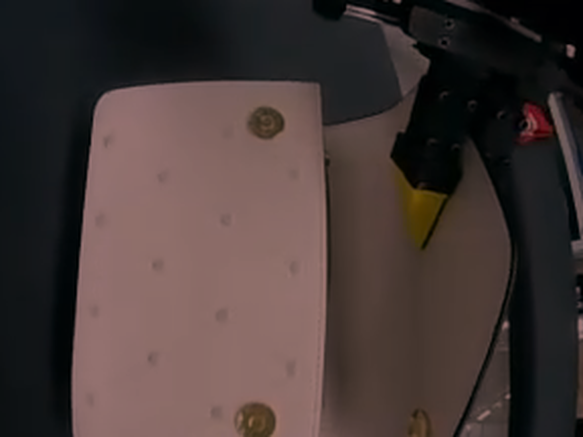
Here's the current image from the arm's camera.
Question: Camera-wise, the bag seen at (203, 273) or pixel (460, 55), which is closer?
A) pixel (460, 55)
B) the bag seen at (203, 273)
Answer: A)

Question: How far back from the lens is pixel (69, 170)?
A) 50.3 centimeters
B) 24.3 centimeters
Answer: B)

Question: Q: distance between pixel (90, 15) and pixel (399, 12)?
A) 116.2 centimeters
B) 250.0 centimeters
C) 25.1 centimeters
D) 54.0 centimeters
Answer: C)

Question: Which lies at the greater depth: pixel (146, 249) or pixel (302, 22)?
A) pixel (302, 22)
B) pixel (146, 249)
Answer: A)

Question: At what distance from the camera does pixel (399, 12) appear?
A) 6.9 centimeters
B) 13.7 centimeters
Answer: B)

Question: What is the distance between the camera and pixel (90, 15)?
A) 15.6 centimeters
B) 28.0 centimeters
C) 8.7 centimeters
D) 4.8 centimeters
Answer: B)

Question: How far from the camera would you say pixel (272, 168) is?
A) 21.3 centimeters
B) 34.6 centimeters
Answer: A)

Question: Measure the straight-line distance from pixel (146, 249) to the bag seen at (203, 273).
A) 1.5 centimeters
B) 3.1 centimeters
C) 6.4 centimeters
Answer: B)

